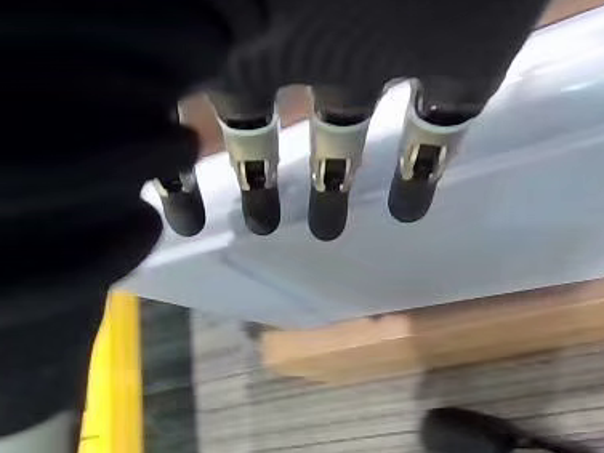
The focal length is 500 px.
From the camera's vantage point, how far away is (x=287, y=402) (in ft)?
2.043

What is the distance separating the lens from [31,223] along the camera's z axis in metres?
0.059

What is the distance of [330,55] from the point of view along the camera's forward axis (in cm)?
8.2

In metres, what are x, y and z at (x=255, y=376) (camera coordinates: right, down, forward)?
(-0.061, 0.200, 0.654)

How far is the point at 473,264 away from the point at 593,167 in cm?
11.5

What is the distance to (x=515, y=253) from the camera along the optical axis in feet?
1.041

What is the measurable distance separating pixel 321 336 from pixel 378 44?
409mm

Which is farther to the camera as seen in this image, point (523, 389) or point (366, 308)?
point (523, 389)

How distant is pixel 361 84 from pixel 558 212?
212 millimetres

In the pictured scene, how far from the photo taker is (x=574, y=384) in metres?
0.515

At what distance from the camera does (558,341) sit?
487 millimetres

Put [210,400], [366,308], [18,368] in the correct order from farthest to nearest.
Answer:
[210,400], [366,308], [18,368]

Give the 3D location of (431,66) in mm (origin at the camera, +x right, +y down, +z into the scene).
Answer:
(20, -25, 89)

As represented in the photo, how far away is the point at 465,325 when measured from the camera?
1.396ft

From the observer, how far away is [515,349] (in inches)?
19.75

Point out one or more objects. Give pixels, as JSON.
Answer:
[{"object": "plastic box", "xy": [535, 184]}]

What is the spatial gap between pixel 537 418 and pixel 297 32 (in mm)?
544

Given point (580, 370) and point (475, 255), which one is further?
point (580, 370)
